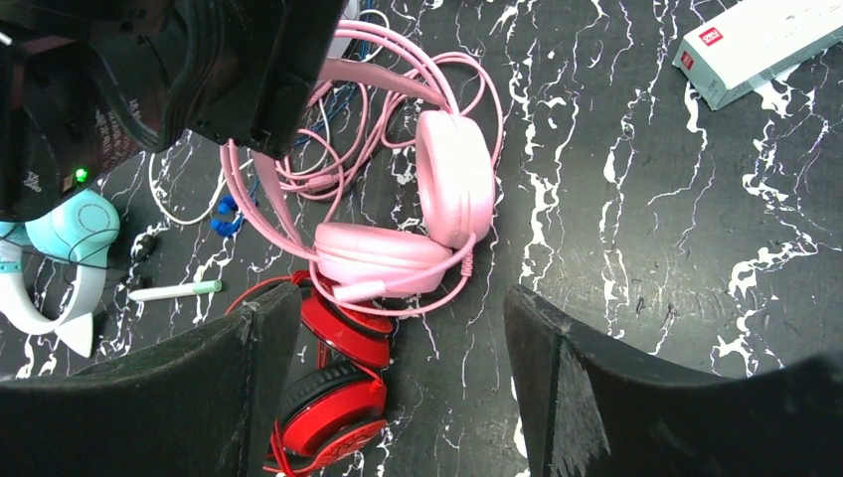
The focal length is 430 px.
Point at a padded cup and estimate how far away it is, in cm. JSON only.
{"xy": [451, 151], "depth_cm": 27.9}
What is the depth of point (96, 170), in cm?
12.9
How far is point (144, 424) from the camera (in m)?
0.06
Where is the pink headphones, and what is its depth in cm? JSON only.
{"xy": [385, 263], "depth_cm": 29.2}
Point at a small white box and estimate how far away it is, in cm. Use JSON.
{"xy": [764, 35], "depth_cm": 30.8}
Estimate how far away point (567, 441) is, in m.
0.09
